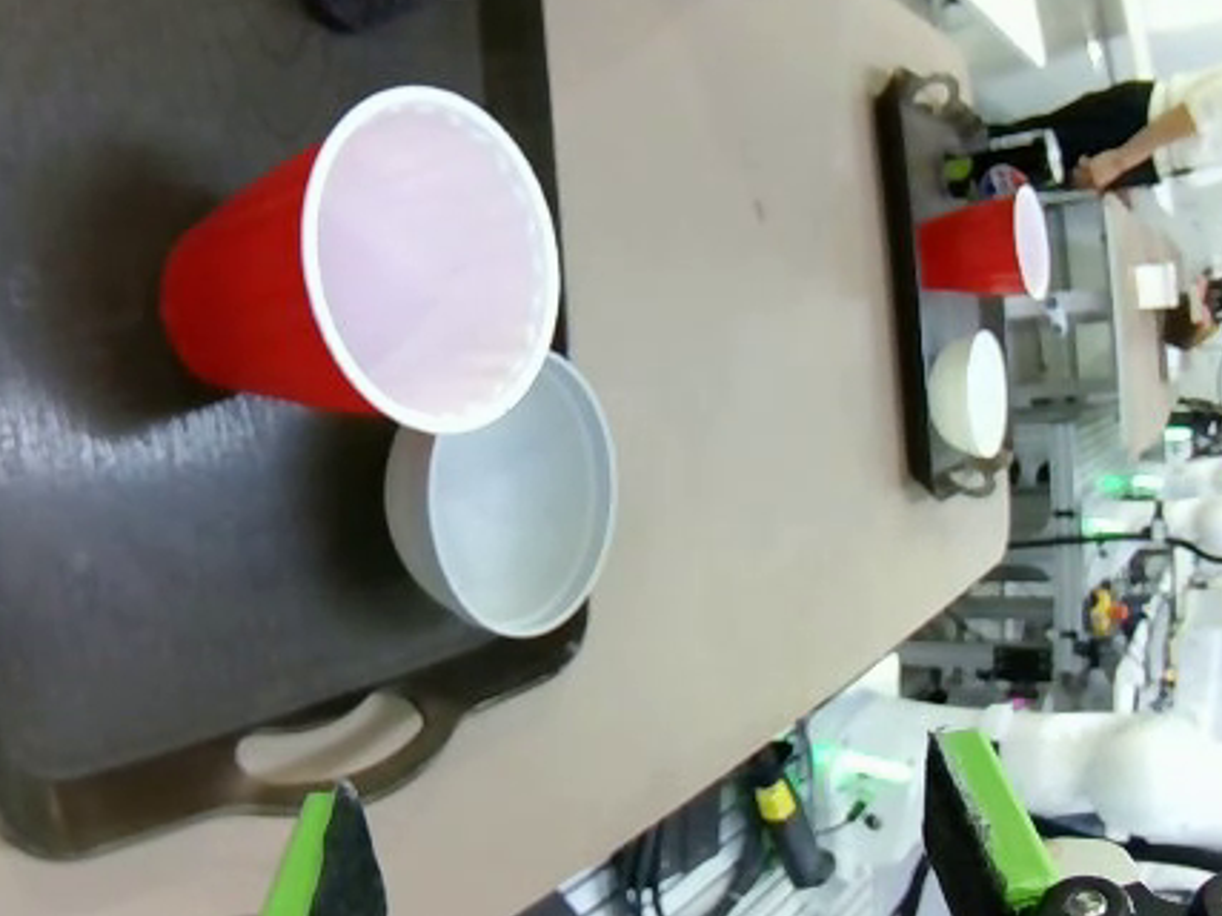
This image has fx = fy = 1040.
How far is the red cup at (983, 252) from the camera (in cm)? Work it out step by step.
Real span ~ 8.3 cm
Opposite edges: (983, 201), (983, 293)
Span in the image = 293 - 201 = 92 px
Distance from the camera = focal length * real span / span in the image = 1040 * 8.3 / 92 = 93.8 cm
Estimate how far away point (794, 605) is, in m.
0.712
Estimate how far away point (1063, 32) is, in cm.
375.8
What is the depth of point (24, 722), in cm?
29.7
